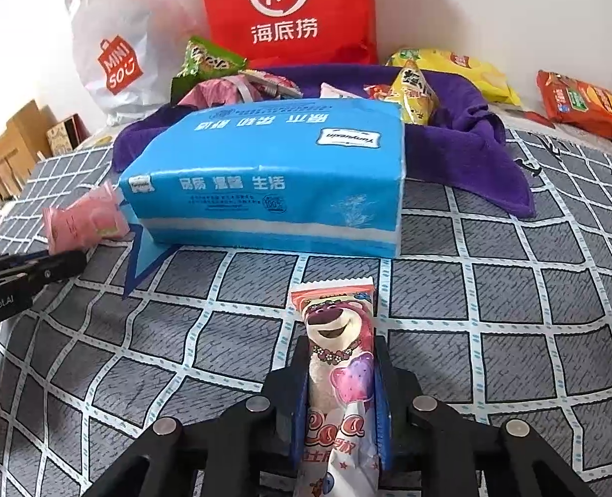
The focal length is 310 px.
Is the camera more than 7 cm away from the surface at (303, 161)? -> yes
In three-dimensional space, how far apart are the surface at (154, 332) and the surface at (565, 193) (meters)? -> It's about 0.291 m.
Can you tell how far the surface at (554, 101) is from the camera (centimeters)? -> Looks like 28.7 cm.
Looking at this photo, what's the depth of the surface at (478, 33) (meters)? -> Roughly 0.331 m from the viewpoint.
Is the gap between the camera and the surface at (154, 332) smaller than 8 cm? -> no
